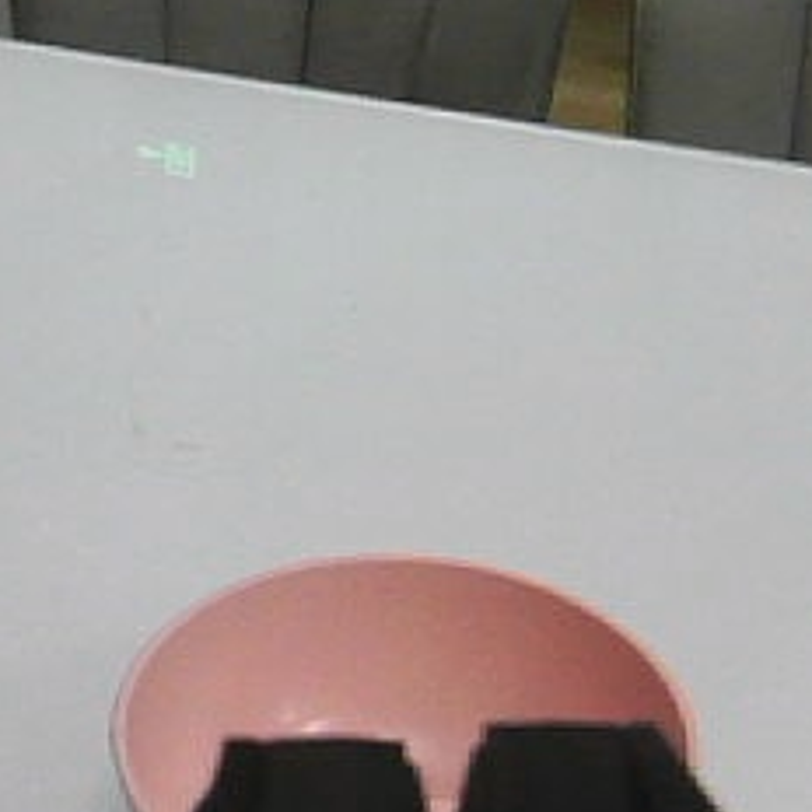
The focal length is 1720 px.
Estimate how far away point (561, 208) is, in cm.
84.4
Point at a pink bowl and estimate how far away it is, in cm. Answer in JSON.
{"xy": [418, 656], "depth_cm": 46.3}
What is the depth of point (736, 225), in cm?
83.9
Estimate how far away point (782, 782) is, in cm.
47.9
